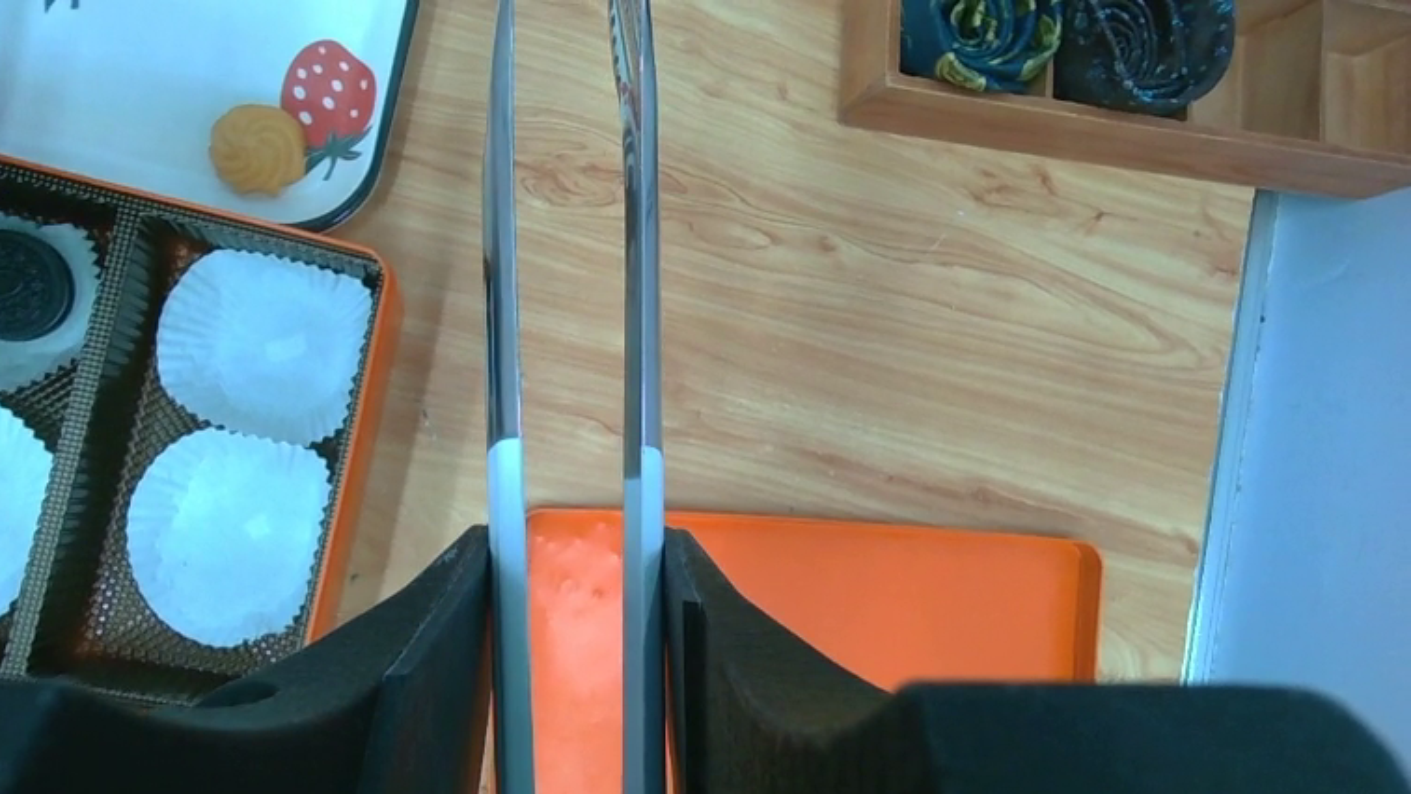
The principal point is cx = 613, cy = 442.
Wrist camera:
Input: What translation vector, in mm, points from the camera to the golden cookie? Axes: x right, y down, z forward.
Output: [-161, -137, 360]
